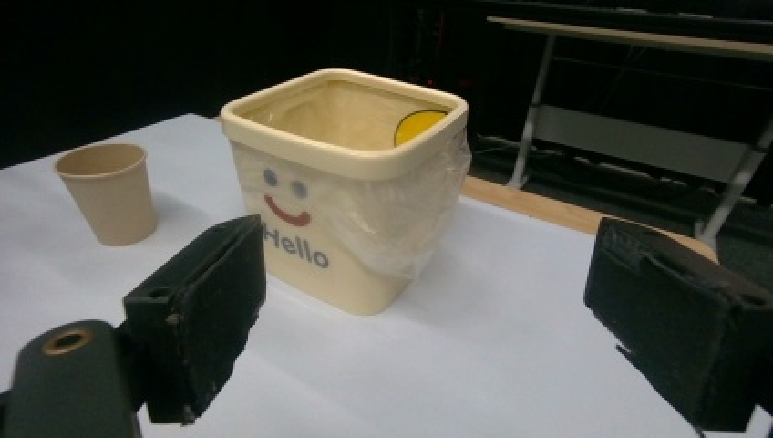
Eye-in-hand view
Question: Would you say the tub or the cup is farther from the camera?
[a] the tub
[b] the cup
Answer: b

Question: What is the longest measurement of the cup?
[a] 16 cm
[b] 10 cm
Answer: b

